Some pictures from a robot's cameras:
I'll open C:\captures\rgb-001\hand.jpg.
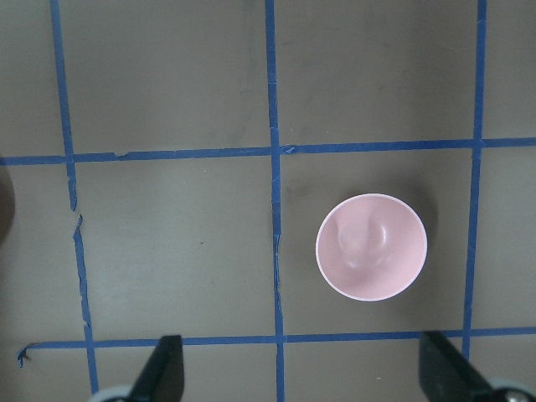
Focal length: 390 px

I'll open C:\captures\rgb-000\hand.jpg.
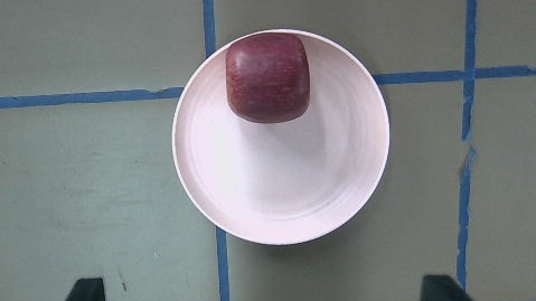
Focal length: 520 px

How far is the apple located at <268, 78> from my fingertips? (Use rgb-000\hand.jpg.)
Something like 27.2cm.
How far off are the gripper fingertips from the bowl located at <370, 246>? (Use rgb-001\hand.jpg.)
Around 32.9cm to the bowl located at <370, 246>.
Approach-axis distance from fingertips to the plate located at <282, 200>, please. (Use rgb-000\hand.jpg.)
About 34.0cm.
